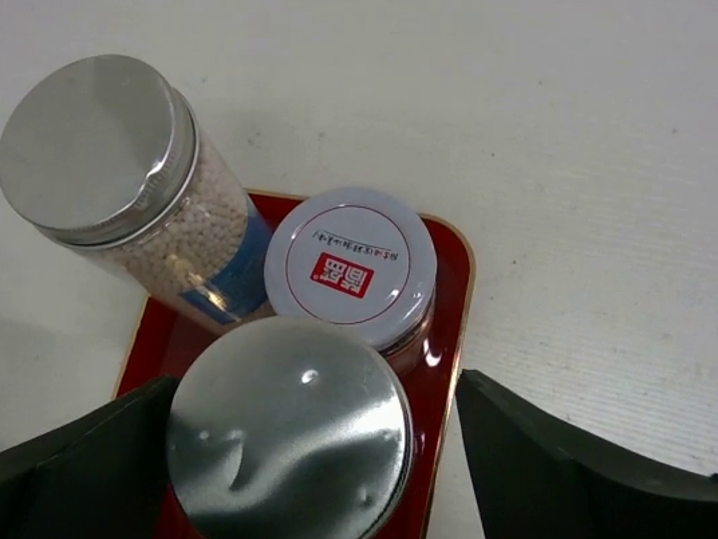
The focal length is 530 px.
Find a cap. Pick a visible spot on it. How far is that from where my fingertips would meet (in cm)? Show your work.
Where the fingertips would meet: at (318, 385), depth ~ 14.9 cm
Cap: at (97, 152), depth ~ 14.9 cm
Forward = object depth - fingertip depth = 14.9 - 14.9 = 0.0 cm
Right of the fingertips ~ -6.3 cm
Down from the fingertips ~ -6.6 cm
Distance = sqrt(forward**2 + right**2 + down**2) = sqrt(0.0**2 + (-6.3)**2 + (-6.6)**2) = 9.1 cm
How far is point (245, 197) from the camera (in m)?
0.206
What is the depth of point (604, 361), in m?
0.259
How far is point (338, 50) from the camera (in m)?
0.332
